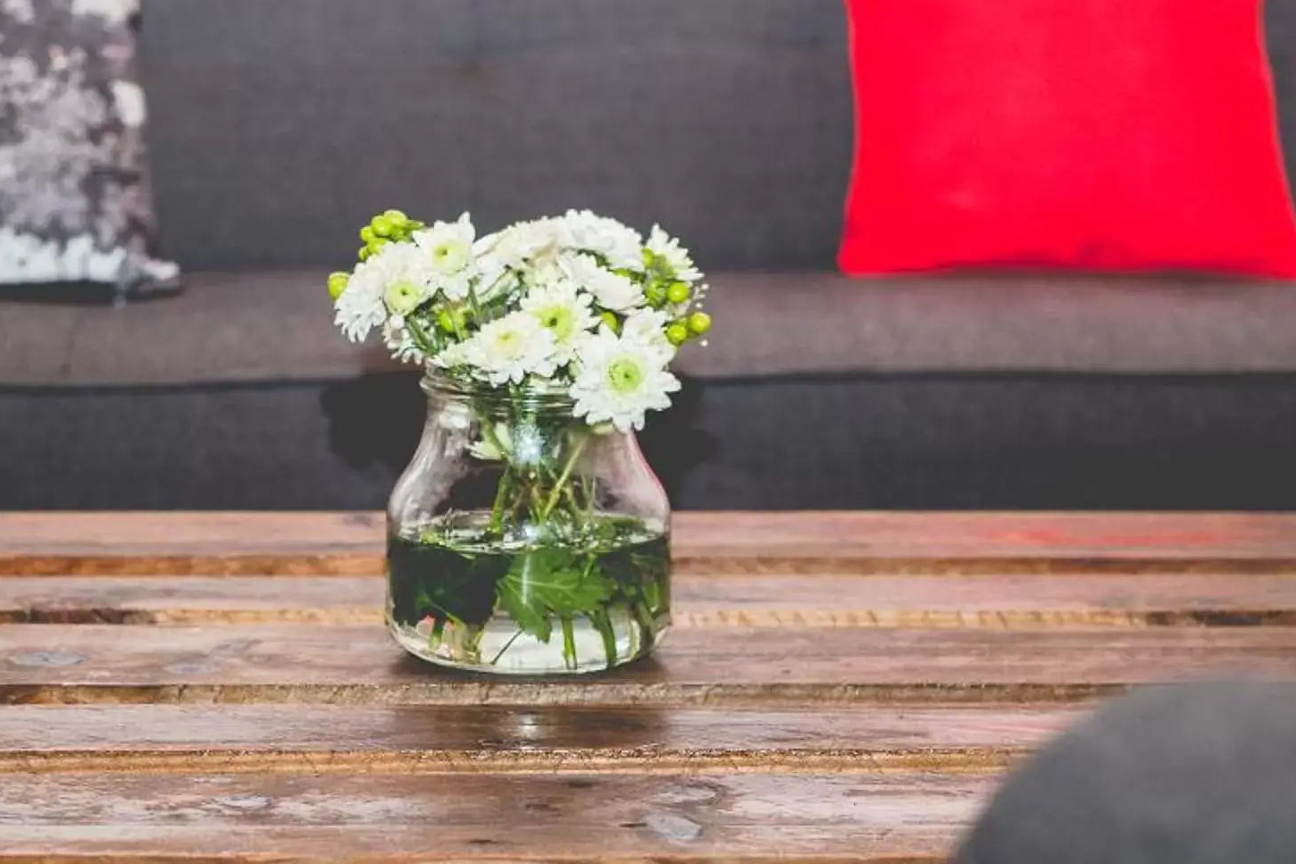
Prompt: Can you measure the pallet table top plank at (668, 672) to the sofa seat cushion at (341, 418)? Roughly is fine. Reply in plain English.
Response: Approximately 0.7 m.

